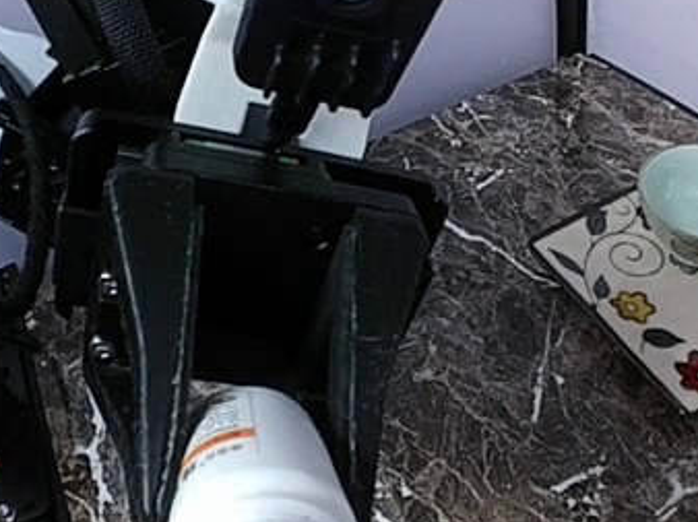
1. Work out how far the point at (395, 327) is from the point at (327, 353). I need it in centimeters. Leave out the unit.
2.3
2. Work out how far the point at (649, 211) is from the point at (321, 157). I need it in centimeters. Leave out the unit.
41.1
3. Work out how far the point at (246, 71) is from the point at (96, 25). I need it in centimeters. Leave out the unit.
10.2
